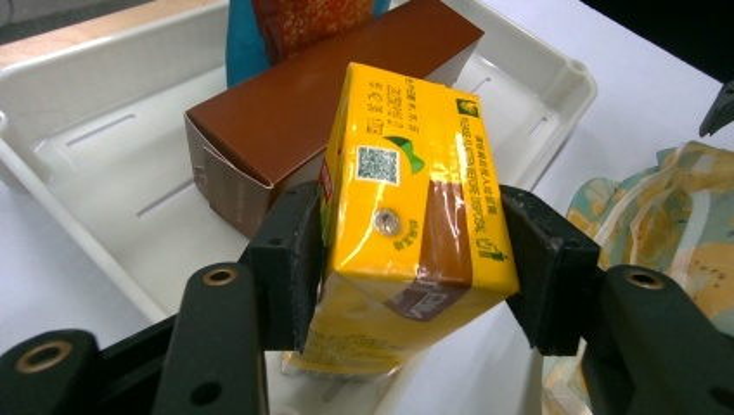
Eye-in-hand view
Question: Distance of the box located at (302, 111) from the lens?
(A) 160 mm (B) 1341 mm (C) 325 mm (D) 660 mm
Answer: A

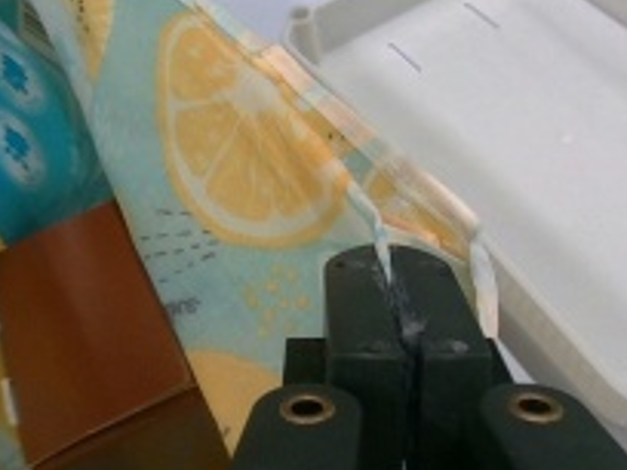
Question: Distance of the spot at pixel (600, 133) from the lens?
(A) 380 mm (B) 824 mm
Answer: A

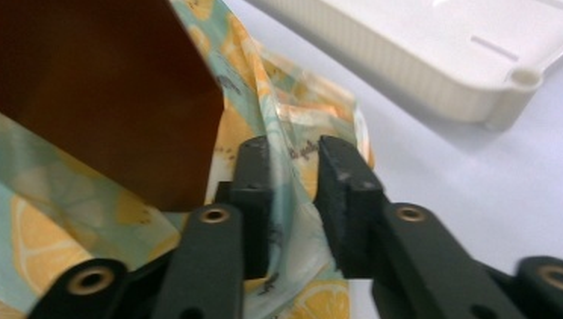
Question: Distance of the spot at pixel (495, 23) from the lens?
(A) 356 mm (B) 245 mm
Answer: B

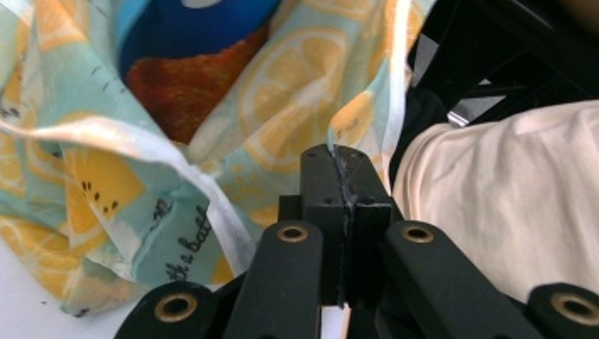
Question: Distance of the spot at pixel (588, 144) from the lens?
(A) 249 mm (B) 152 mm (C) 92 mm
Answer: A

